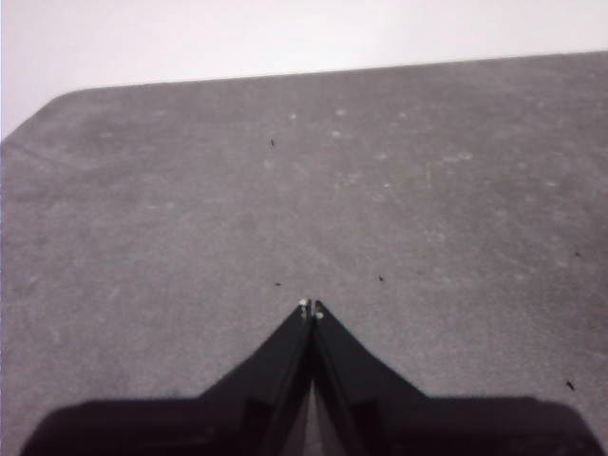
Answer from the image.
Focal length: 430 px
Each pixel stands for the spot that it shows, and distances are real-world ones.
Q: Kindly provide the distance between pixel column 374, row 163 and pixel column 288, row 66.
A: 38 centimetres
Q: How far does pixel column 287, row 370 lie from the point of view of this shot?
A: 9 centimetres
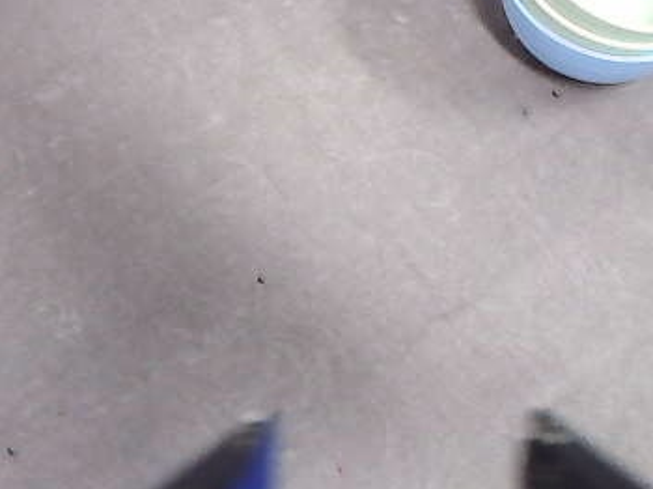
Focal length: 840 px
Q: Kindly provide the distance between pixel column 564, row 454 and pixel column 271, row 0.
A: 48 centimetres
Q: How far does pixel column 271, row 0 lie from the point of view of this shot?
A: 55 centimetres
